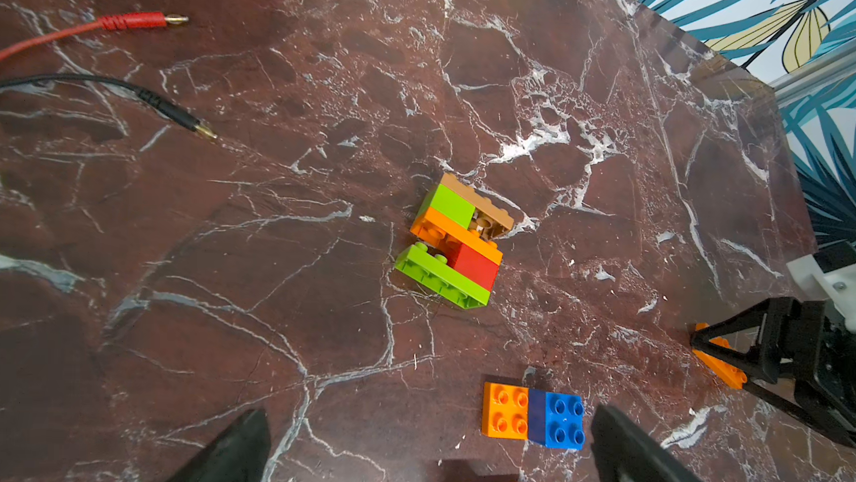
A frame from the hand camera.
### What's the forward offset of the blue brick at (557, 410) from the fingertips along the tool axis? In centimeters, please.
9.1 centimeters forward.

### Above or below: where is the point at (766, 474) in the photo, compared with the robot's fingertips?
The point at (766, 474) appears below the robot's fingertips in the photo.

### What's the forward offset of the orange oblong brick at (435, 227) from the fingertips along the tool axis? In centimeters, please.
15.2 centimeters forward.

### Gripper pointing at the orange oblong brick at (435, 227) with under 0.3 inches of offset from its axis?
no

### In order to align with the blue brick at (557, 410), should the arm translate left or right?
The blue brick at (557, 410)? right.

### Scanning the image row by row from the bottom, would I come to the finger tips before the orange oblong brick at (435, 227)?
Yes.

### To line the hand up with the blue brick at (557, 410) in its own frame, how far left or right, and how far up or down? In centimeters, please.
Shift 8.9 centimeters right and 11.7 centimeters down.

